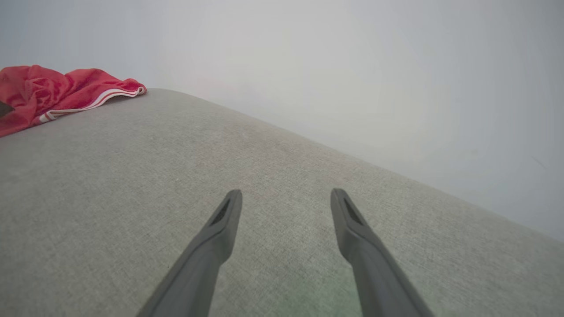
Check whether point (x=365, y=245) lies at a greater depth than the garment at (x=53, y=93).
nope

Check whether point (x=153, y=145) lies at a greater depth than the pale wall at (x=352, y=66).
nope

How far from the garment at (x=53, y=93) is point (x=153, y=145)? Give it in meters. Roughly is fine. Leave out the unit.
0.20

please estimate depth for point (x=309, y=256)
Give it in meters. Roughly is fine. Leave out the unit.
0.16

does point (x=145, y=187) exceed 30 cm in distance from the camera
nope

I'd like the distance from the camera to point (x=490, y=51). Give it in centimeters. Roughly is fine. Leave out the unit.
27

